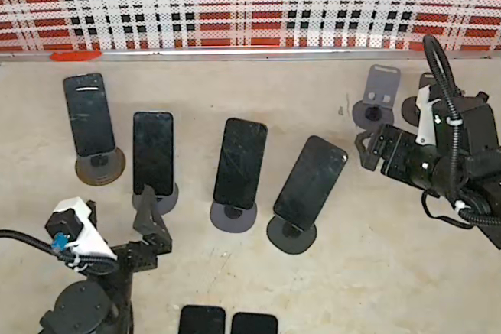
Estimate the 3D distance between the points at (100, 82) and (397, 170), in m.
0.52
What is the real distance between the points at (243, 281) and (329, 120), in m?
0.38
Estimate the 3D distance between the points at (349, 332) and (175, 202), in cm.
35.8
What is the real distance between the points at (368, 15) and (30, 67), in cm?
75.2
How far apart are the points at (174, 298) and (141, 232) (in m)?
0.26
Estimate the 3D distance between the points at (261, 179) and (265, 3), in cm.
44.9
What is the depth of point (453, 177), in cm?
61.6
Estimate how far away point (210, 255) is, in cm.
94.0
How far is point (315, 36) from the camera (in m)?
1.27
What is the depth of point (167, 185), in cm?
94.4
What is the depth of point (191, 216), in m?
0.99
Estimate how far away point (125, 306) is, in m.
0.67
